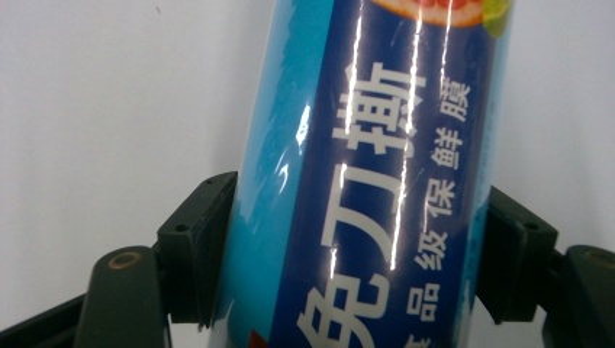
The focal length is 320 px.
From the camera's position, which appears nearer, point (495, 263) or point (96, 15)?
point (495, 263)

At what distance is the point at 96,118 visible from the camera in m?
0.13

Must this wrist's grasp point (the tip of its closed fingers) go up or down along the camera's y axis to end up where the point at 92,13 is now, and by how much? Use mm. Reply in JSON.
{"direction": "up", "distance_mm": 75}

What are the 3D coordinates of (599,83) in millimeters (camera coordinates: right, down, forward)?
(116, -36, 125)

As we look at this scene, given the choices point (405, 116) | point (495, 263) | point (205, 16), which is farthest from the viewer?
point (205, 16)

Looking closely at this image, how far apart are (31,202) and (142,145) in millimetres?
54

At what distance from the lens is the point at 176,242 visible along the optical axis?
0.214ft

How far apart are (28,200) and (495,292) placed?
6.79 inches

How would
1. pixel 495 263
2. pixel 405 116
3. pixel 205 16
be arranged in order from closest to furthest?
1. pixel 405 116
2. pixel 495 263
3. pixel 205 16

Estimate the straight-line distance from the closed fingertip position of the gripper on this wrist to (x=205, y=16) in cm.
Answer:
9.0

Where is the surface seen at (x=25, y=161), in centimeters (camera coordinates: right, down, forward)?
(-11.9, -0.5, 13.2)

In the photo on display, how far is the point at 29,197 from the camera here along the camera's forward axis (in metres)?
0.13

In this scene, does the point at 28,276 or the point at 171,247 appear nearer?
the point at 171,247

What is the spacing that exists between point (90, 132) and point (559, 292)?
0.533ft

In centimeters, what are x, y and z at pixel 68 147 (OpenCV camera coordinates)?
(-10.0, -1.1, 13.1)

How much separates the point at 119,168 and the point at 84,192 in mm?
18

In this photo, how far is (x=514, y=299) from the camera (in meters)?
0.07

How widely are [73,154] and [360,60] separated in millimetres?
133

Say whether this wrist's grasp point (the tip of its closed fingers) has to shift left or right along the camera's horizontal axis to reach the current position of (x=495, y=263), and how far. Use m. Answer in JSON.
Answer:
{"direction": "right", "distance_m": 0.035}

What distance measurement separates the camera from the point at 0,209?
132 mm

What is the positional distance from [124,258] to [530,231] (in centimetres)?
8.5

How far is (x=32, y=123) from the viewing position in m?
0.13

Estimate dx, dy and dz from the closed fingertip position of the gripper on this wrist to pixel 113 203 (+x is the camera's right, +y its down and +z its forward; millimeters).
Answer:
(-90, 5, 16)

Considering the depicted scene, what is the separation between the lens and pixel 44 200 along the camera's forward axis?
0.429 ft

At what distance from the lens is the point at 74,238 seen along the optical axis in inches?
5.11

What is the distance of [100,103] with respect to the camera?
131mm
